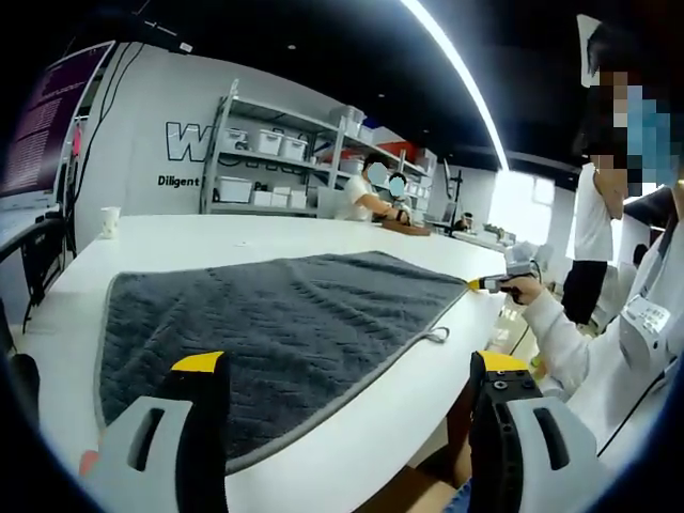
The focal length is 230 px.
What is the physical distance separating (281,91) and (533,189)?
21.071 ft

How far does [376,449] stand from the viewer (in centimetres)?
11.6

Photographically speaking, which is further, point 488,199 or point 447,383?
point 488,199

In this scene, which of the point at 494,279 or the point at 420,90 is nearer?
the point at 494,279

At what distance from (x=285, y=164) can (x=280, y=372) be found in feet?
10.30

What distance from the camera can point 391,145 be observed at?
455.9 cm

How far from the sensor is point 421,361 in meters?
0.23

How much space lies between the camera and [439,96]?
8.726ft

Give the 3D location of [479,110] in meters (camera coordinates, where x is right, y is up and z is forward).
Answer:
(1.851, 2.012, 2.250)

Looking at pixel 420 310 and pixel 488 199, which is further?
pixel 488 199

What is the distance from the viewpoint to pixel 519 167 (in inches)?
176.93

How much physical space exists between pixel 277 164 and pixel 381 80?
6.383 ft

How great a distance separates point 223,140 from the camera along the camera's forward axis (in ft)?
6.03

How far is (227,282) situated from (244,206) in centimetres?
222.6

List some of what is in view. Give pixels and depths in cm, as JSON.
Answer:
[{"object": "white table", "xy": [353, 428], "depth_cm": 13.5}]

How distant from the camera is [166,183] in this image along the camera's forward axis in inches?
73.58

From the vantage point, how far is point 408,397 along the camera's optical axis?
174mm

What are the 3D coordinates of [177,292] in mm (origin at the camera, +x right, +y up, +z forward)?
(-237, -52, 252)
